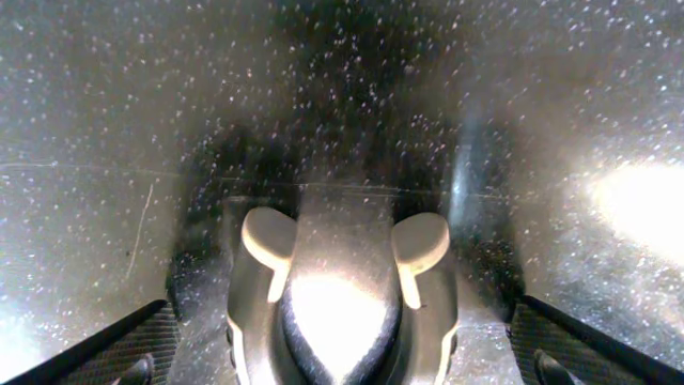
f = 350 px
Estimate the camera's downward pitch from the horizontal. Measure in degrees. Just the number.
65
